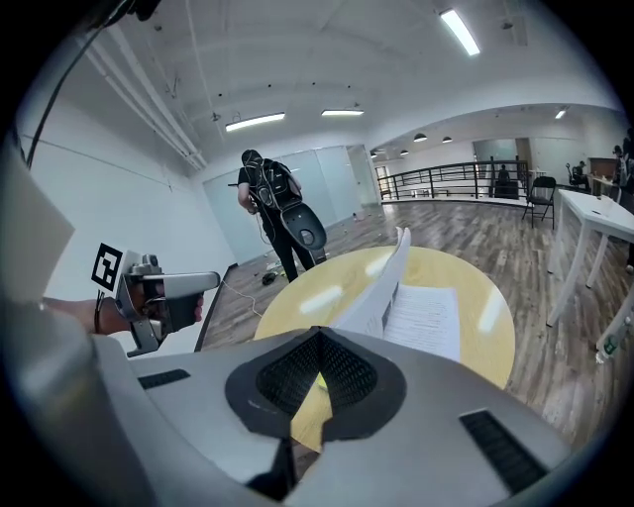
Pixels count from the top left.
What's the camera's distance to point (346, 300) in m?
Approximately 0.36m.
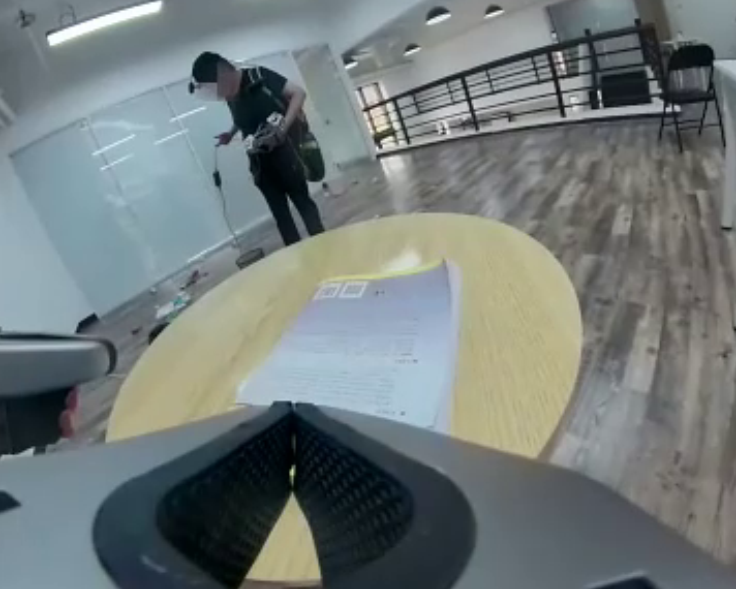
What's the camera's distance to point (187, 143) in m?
Approximately 3.28m.
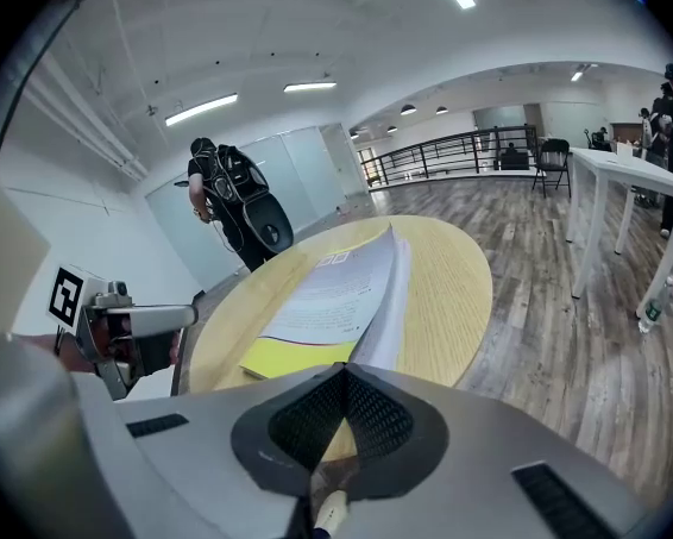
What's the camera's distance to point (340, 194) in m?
Approximately 4.87m.
